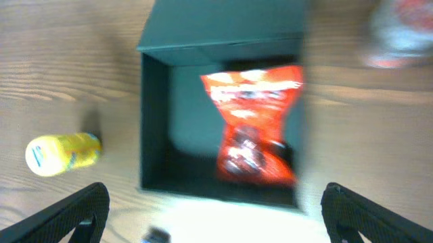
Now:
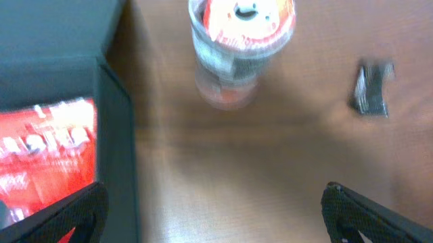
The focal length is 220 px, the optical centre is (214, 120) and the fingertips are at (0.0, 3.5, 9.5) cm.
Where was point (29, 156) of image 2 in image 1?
[251, 99]
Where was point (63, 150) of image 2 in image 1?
[272, 97]
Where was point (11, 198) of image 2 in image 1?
[250, 122]
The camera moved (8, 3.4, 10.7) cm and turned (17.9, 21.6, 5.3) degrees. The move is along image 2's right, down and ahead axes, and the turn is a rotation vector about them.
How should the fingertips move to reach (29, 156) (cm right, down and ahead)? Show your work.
Match in image 1: (251, 99)
Lens distortion: small
Without the rotation = (251, 99) rotated by (-17.9, -21.6, -5.3) degrees = (167, 170)
Disparity in x = 167 - 29 = 138 px
Pixels from centre = 167 - 214 = -47 px
Depth = (focal length * move right - pixels from centre * move ahead) / disparity = (220 * 8 - (-47) * 10.7) / 138 = (1760 - (-502.9)) / 138 = 2262.9 / 138 = 16.4 cm
Right of the camera: about -14.0 cm
Down from the camera: about 2.8 cm
Offset = (right, down, depth) - fingertips = (-14.0, 2.8, 16.4) - (0.0, 3.5, 9.5) = (-14.0, -0.7, 6.9) cm
Between the fingers? no
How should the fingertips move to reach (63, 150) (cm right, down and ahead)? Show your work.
Match in image 1: (272, 97)
Lens distortion: small
Without the rotation = (272, 97) rotated by (-17.9, -21.6, -5.3) degrees = (188, 166)
Disparity in x = 188 - 63 = 125 px
Pixels from centre = 188 - 214 = -26 px
Depth = (focal length * move right - pixels from centre * move ahead) / disparity = (220 * 8 - (-26) * 10.7) / 125 = (1760 - (-278.2)) / 125 = 2038.2 / 125 = 16.3 cm
Right of the camera = (x - centre x) * depth / focal length = (63 - 214) * 16.3 / 220 = -11.2 cm
Down from the camera = (y - centre y) * depth / focal length = (150 - 120) * 16.3 / 220 = 2.2 cm
Offset = (right, down, depth) - fingertips = (-11.2, 2.2, 16.3) - (0.0, 3.5, 9.5) = (-11.2, -1.3, 6.8) cm
Between the fingers? no
